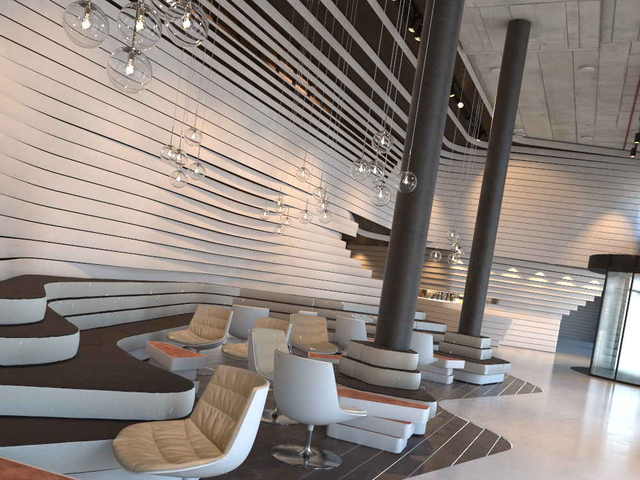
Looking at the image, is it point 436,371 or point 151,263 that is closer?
point 151,263

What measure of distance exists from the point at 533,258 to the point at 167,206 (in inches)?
496

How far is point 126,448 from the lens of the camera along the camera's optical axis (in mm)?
2661

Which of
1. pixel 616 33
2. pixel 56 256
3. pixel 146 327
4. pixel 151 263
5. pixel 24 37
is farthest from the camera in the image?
pixel 616 33

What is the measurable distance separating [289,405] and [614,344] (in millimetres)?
10969

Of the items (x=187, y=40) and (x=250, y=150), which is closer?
(x=187, y=40)

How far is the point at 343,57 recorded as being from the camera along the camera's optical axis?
11.2 metres

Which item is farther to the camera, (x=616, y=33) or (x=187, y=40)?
(x=616, y=33)

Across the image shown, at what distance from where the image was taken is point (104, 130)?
21.6ft

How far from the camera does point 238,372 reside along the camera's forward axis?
3.08 metres

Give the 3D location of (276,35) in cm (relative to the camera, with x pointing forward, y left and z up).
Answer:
(985, 71, 331)

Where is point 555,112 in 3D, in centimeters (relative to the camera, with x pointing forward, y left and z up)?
(1470, -578, 309)

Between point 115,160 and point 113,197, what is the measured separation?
0.42 meters

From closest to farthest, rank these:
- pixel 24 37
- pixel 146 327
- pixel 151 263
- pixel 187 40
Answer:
pixel 187 40 → pixel 24 37 → pixel 146 327 → pixel 151 263

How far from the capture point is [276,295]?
10.7 meters

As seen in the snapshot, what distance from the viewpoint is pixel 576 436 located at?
6.16 meters

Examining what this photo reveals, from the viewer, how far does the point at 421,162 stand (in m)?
5.84

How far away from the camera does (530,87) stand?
13.3 metres

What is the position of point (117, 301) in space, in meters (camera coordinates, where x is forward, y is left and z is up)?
(6.81, 2.42, -0.73)

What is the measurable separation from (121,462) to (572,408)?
285 inches

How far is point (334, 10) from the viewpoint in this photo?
32.6 feet

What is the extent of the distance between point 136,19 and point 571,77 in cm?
1202

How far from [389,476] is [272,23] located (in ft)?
25.7
